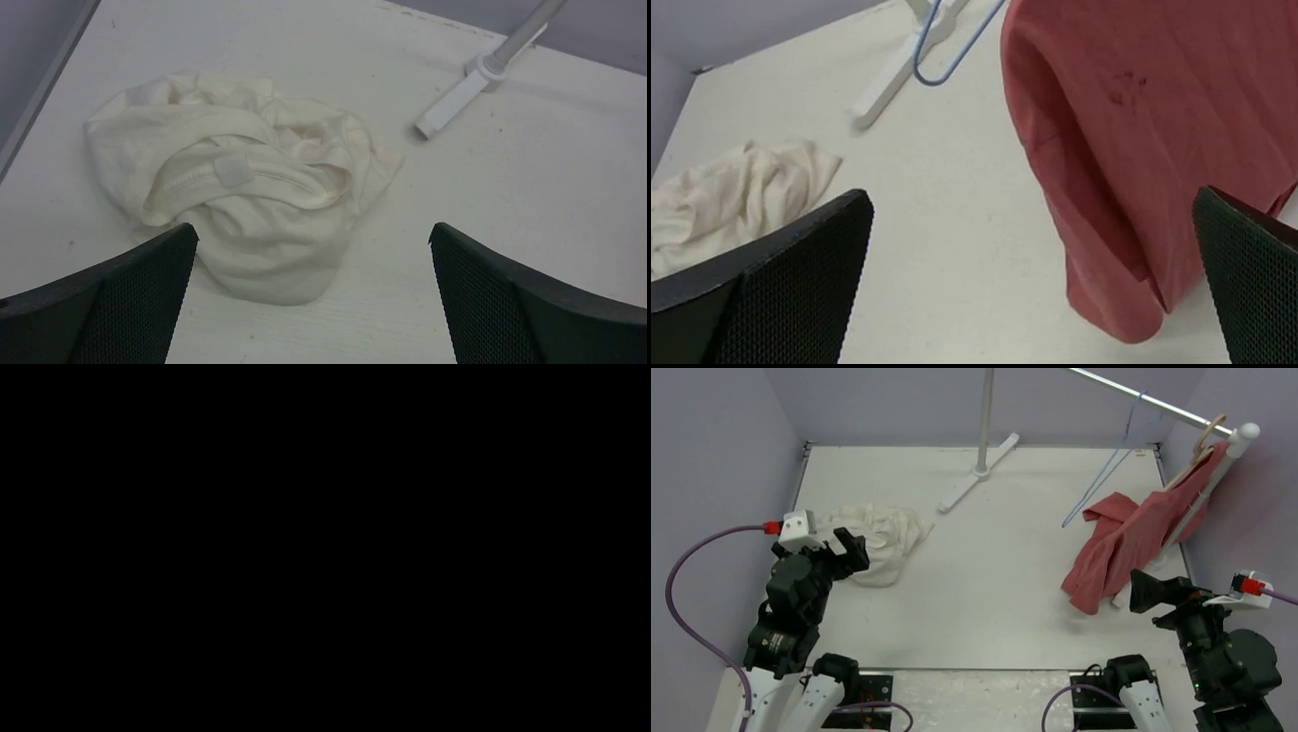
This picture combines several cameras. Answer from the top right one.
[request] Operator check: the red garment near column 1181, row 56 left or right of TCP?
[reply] right
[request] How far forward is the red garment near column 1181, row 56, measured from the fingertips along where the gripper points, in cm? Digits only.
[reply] 14.1
